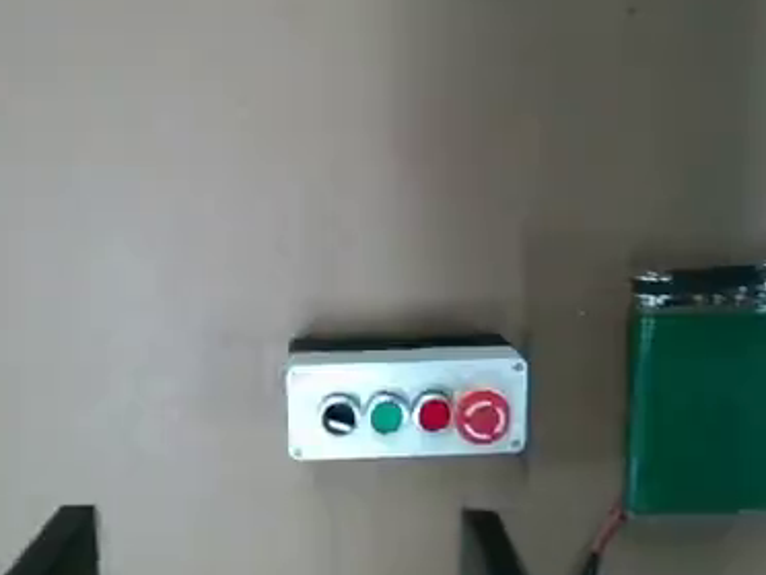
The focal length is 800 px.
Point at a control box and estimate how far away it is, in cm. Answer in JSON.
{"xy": [404, 398], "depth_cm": 56.3}
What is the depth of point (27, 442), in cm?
63.9
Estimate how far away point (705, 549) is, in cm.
66.5
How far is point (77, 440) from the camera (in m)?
0.639
